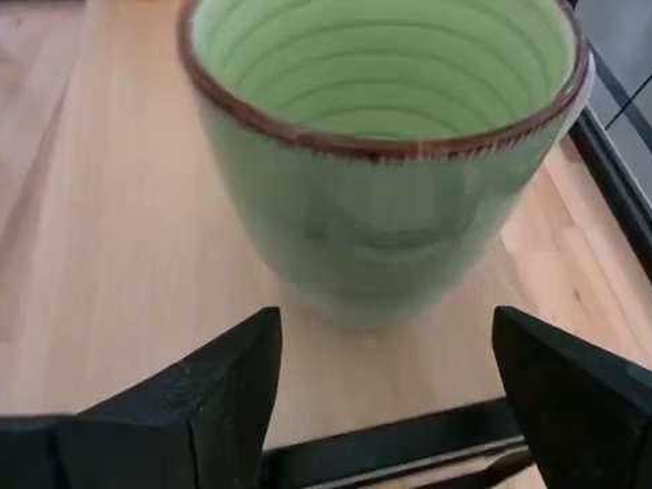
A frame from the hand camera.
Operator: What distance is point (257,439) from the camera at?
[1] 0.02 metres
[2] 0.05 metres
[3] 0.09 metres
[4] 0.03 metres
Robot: 3
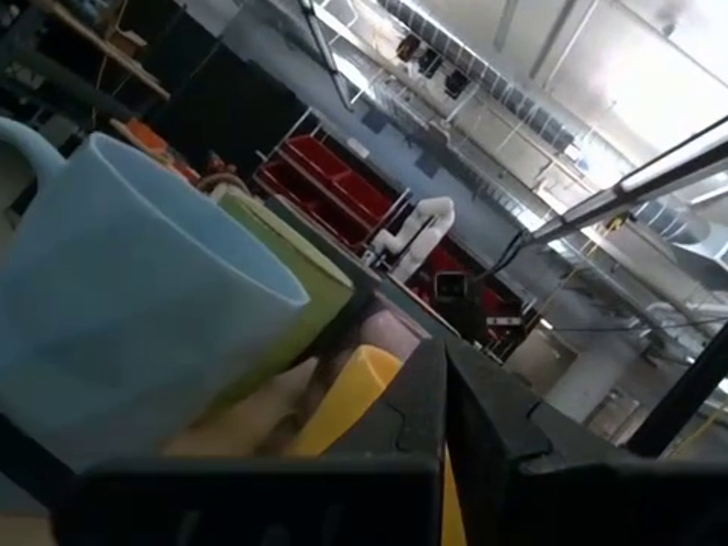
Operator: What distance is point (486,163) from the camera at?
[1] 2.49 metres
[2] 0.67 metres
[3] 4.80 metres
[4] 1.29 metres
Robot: 3
